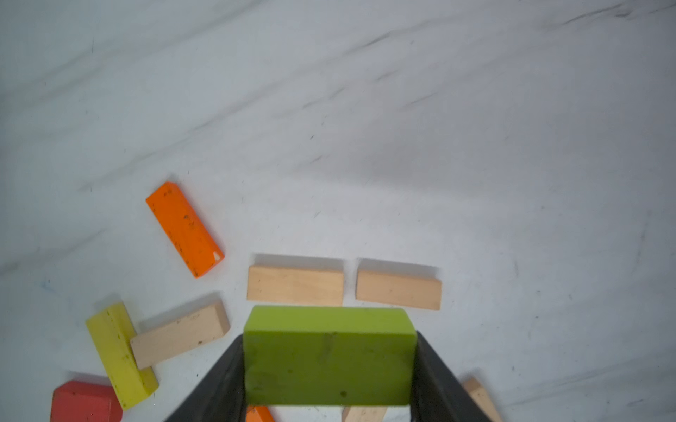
Q1. What distance is there between the lime green block at [325, 356] and the yellow block at [111, 328], in millimetres?
A1. ~257 millimetres.

Q2. What would a ruler say the pale wooden block at [200, 327] is, lengthwise, in millimetres?
A2. ~92 millimetres.

Q3. Which object lies further away from the lens, the red block at [83, 402] or the lime green block at [325, 356]?
A3. The red block.

Q4. width of the pale wooden block at [200, 327], in millimetres?
A4. ~28 millimetres.

Q5. Work out how far the pale wooden block at [200, 327] is from the camera's viewpoint. (in millimetres)
A5. ~219 millimetres.

